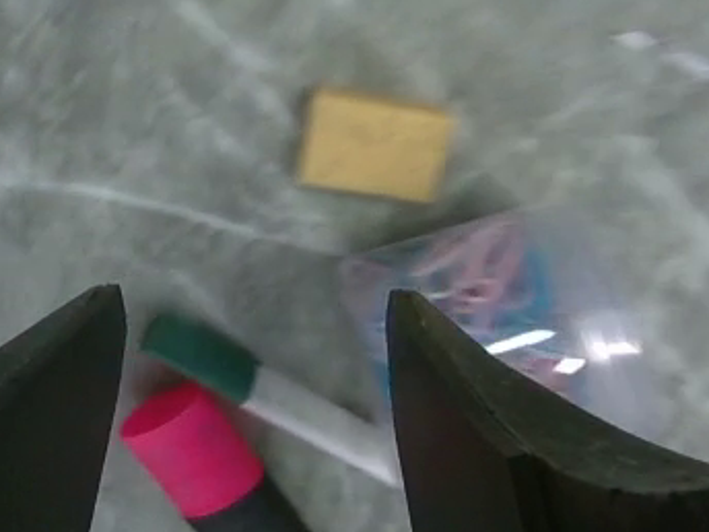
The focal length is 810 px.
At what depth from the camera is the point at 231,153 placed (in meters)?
0.195

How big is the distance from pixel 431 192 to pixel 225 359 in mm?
70

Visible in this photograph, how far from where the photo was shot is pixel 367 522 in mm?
254

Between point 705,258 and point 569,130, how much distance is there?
0.056 metres

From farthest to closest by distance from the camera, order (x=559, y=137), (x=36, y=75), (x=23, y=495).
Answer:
(x=559, y=137), (x=36, y=75), (x=23, y=495)

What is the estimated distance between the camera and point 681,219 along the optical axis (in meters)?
0.219

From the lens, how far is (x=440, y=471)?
0.328 feet

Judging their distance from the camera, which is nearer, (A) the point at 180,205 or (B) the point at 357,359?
(A) the point at 180,205

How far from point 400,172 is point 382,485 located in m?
0.105

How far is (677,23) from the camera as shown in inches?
7.68

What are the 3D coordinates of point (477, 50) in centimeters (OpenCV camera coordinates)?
(2.9, -5.1, 19.2)

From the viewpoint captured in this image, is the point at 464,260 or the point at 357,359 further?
the point at 357,359

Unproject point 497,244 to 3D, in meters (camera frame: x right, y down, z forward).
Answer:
(0.034, -0.006, 0.201)

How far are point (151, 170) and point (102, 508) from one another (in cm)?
10.8

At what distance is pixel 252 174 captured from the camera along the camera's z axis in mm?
198

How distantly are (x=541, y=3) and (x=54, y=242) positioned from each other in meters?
0.132

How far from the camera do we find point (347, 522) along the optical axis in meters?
0.253

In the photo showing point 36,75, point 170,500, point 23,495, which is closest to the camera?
point 23,495

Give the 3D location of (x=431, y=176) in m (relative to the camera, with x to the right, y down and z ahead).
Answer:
(0.018, -0.021, 0.191)

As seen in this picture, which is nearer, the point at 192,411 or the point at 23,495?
the point at 23,495

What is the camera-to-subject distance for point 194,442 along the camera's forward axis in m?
0.214

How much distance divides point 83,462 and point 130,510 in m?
0.132

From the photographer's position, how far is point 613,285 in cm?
22.6
